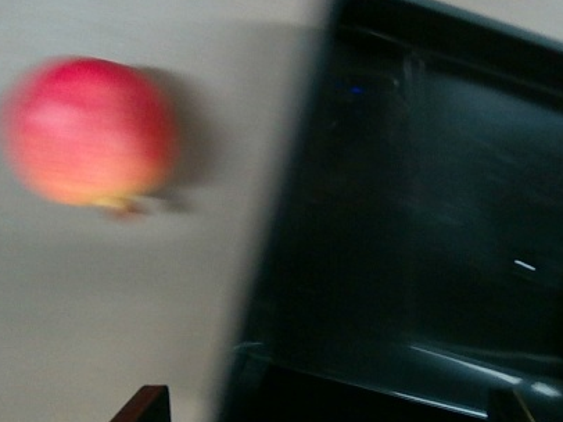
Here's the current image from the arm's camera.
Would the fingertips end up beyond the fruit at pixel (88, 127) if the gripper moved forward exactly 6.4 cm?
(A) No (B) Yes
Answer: (A)
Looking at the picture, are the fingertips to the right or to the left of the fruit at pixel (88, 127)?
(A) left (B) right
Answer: (B)
